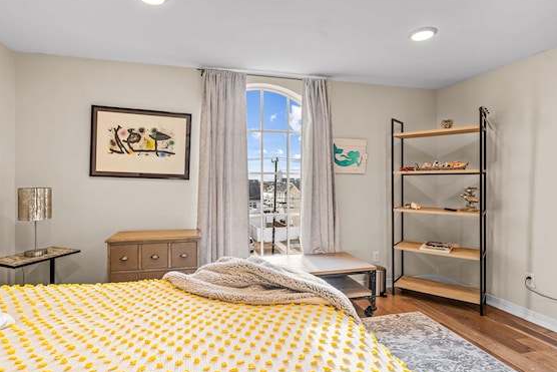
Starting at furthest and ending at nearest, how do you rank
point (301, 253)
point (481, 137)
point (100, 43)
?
point (301, 253), point (481, 137), point (100, 43)

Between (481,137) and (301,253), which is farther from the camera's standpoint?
(301,253)

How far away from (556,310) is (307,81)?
308 cm

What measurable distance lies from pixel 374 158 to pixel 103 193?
115 inches

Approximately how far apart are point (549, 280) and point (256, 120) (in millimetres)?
3086

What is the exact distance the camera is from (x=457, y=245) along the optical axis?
364 centimetres

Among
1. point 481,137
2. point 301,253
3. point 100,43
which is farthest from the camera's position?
point 301,253

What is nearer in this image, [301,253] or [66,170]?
[66,170]

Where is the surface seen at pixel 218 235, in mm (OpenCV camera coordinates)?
(-594, 485, 3074)

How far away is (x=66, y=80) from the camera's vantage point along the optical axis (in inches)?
110

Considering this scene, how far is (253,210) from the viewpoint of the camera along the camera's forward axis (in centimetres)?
347

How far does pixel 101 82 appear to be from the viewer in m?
2.87

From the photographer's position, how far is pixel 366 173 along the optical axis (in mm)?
3670

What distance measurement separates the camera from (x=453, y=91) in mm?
3710

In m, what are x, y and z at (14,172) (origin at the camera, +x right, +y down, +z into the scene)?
(-2.34, -0.12, 2.70)

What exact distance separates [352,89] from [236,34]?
1.70m

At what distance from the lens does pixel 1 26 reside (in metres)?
2.24

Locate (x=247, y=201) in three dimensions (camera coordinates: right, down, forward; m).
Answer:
(-0.32, 0.15, 3.20)

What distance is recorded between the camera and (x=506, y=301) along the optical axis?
10.3 feet

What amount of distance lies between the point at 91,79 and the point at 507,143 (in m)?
4.04

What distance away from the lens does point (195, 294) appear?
5.42ft

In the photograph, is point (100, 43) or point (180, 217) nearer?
point (100, 43)

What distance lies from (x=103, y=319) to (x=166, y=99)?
226cm
